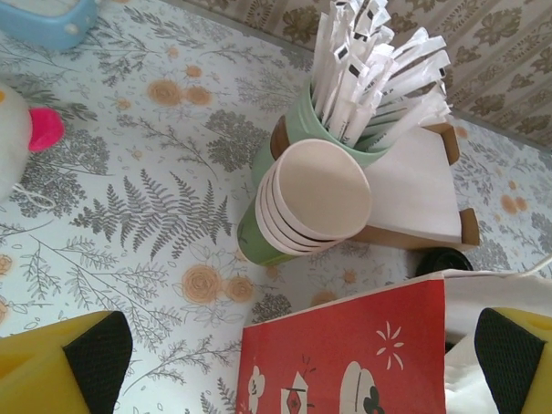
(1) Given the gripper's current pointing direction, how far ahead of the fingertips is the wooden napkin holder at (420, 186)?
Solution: Around 39.0 cm
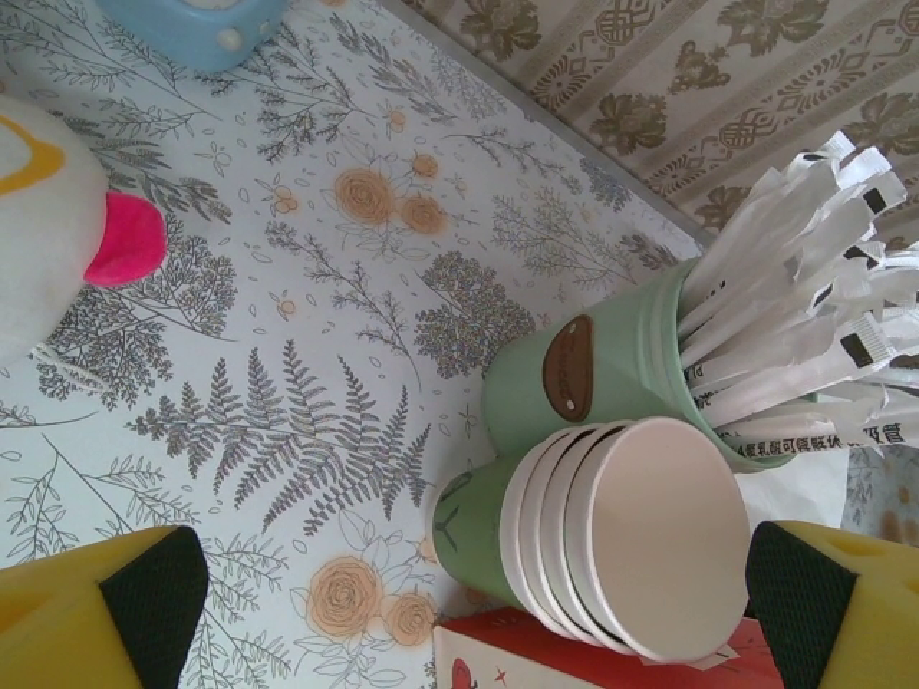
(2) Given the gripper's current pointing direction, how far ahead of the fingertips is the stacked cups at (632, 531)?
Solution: Around 10.5 cm
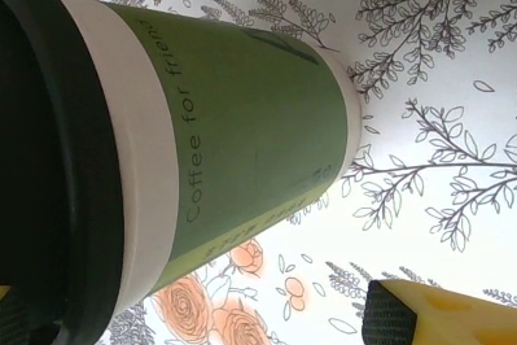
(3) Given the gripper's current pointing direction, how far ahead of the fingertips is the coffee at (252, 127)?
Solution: Around 4.4 cm
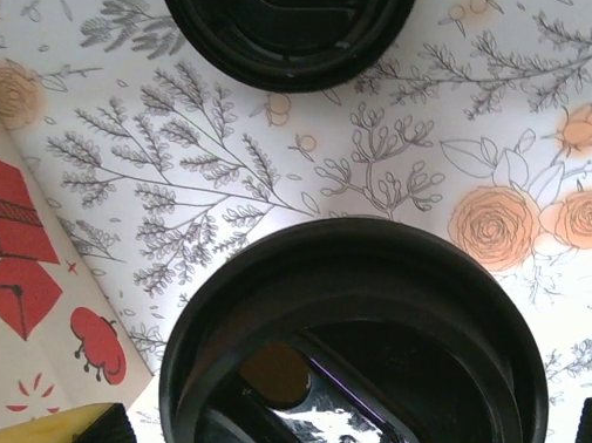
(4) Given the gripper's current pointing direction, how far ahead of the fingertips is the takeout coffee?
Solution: Around 1.3 cm
